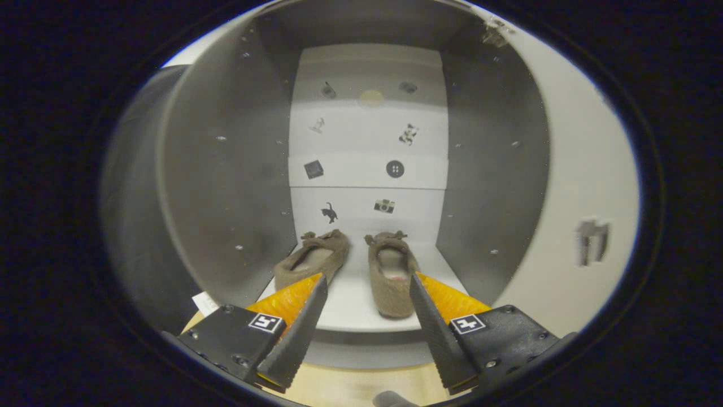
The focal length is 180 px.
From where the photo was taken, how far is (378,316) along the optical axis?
0.208 m

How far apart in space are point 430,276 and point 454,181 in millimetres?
220

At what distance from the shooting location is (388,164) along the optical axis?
369 mm

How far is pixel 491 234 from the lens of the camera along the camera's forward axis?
0.205 meters

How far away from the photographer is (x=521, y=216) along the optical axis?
0.146 meters

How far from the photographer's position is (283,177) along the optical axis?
338mm

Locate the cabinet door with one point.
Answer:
(587, 186)

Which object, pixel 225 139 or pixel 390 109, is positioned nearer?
pixel 225 139

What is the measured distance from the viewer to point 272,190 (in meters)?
0.295

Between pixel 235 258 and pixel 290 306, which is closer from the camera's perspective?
pixel 290 306

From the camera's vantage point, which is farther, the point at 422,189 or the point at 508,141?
the point at 422,189

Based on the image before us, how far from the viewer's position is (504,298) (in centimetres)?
14.4

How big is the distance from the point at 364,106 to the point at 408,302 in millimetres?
407

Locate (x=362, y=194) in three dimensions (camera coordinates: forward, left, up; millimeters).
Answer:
(385, 9, 27)

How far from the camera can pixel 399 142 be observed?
1.169 feet

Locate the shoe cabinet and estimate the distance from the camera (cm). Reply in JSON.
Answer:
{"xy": [226, 169], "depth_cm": 16.9}

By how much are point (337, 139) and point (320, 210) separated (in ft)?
0.588

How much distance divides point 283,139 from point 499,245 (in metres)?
0.421

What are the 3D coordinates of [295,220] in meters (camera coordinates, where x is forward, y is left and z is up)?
(0.396, 0.163, -0.038)
